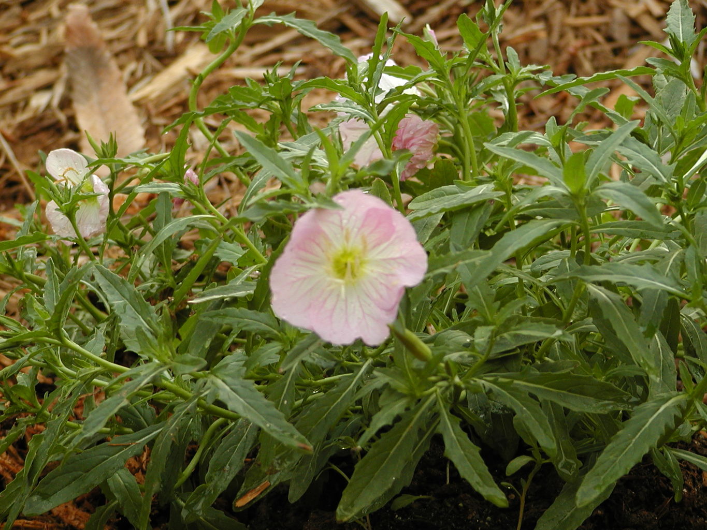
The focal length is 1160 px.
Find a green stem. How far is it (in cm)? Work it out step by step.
Pixel: (199, 452)
Edge pixels: (175, 488), (220, 417)
Span in pixels = sqrt((220 - 175)**2 + (488 - 417)**2) = 84 px
Physical span ~ 3.2 cm
Distance from the camera = focal length * physical span / span in pixels = 1160 * 3.2 / 84 = 44.2 cm
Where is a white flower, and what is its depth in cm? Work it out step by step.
Pixel: (86, 207)
Edge pixels: (64, 149), (88, 237)
Span in pixels = sqrt((88 - 64)**2 + (237 - 149)**2) = 91 px
Physical span ~ 3.8 cm
Distance from the camera = focal length * physical span / span in pixels = 1160 * 3.8 / 91 = 48.4 cm
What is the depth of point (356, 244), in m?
0.356
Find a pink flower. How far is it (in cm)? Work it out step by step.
Pixel: (348, 270)
Edge pixels: (291, 324), (402, 215)
Span in pixels = sqrt((402 - 291)**2 + (324 - 215)**2) = 156 px
Physical span ~ 4.7 cm
Distance from the camera = focal length * physical span / span in pixels = 1160 * 4.7 / 156 = 34.9 cm
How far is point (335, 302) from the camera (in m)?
0.353
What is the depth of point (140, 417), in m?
0.452
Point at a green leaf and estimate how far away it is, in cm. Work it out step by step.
Pixel: (567, 390)
Edge pixels: (484, 376), (628, 401)
Span in pixels = sqrt((628 - 484)**2 + (401 - 376)**2) = 146 px
Physical span ~ 4.9 cm
Distance from the camera = focal length * physical span / span in pixels = 1160 * 4.9 / 146 = 38.9 cm
